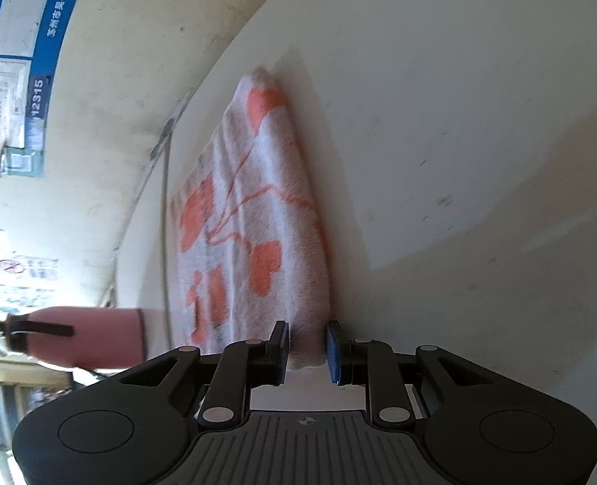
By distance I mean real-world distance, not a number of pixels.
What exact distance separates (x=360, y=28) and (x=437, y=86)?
0.099 meters

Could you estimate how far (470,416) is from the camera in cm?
4.9

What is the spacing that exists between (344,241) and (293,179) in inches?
2.27

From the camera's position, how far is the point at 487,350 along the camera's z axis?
0.110 meters

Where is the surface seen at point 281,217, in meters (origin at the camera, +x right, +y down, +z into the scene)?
(-0.012, -0.017, 0.204)

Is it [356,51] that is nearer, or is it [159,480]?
[159,480]

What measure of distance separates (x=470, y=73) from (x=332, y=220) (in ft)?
0.410

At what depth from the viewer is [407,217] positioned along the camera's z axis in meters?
0.151

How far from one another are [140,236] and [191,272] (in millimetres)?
342

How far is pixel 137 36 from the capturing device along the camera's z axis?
0.340 metres

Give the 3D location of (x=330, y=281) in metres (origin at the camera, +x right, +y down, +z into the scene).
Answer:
(0.020, 0.024, 0.185)

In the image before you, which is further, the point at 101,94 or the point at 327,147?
the point at 101,94

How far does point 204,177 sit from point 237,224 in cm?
11.1

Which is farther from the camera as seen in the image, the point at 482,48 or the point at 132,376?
the point at 482,48

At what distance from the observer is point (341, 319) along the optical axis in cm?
17.5

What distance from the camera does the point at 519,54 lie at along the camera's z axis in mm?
103

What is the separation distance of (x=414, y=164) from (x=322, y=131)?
81 millimetres

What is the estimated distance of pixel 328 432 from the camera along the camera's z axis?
0.052 metres

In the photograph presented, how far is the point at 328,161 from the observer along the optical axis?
0.651ft

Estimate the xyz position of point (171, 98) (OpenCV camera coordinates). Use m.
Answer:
(-0.241, -0.272, 0.486)

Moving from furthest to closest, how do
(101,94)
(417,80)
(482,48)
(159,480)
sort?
(101,94), (417,80), (482,48), (159,480)

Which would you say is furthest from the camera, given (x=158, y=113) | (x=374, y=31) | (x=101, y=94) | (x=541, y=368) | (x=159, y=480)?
(x=158, y=113)

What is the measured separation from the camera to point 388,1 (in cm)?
17.1
